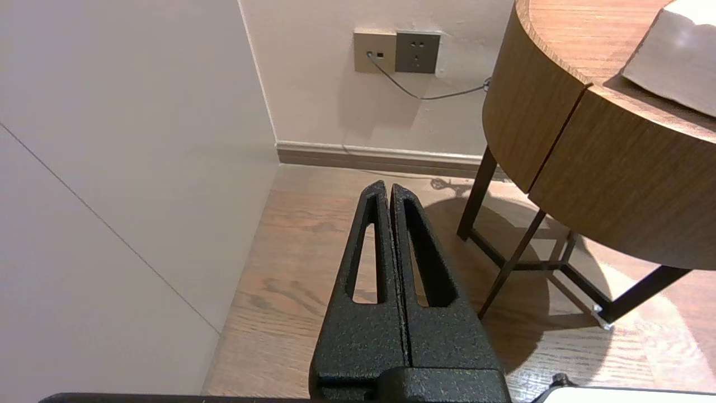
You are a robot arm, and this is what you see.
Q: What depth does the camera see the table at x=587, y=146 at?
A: 35.8 centimetres
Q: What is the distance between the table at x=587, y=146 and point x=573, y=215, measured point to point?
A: 9.6 centimetres
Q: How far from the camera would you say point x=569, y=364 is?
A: 85.1 centimetres
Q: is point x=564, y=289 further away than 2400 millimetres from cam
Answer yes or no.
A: No
